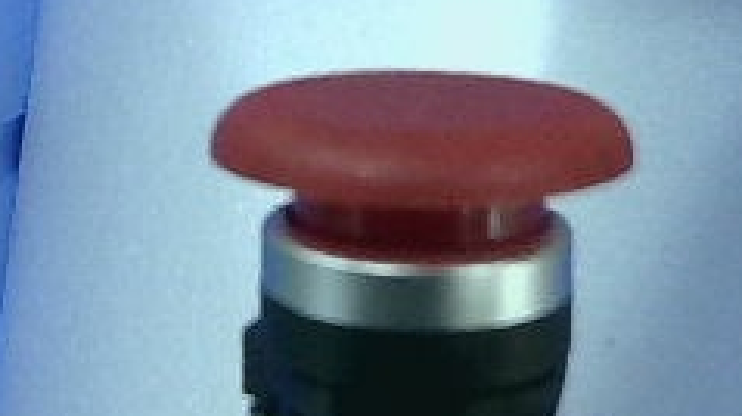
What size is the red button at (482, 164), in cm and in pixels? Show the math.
True span: about 4.0 cm
Edges: (225, 164), (628, 164)
Span in the image = 628 - 225 = 403 px
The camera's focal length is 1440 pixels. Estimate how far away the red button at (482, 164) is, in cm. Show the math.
Depth = focal length * true span / span in the image = 1440 * 4.0 / 403 = 14.3 cm
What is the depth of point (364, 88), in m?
0.151
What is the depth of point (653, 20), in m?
0.282
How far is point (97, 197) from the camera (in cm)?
28.2
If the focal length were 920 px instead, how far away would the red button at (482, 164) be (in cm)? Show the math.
Depth = focal length * true span / span in the image = 920 * 4.0 / 403 = 9.1 cm
